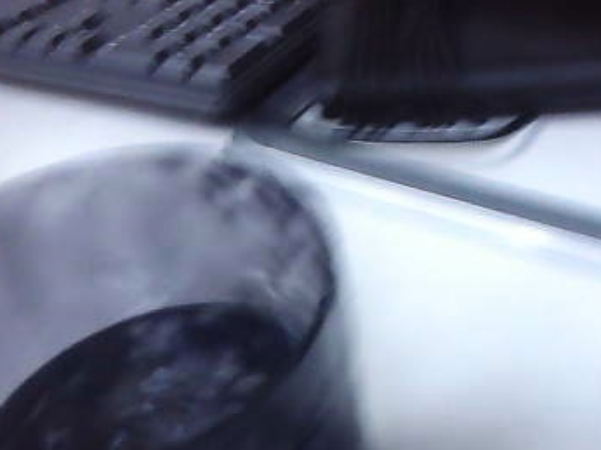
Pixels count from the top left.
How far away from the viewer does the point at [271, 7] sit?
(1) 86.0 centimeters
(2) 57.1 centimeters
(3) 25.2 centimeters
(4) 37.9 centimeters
(4) 37.9 centimeters
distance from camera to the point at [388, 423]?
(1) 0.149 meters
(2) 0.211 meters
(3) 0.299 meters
(2) 0.211 meters
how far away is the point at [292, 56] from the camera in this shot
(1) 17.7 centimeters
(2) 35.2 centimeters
(2) 35.2 centimeters
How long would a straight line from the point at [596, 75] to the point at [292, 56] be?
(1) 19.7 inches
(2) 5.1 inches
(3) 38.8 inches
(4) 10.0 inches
(2) 5.1 inches
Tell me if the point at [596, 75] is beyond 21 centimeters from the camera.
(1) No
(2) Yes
(2) Yes
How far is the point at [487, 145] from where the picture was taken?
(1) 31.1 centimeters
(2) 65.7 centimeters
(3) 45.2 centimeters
(1) 31.1 centimeters
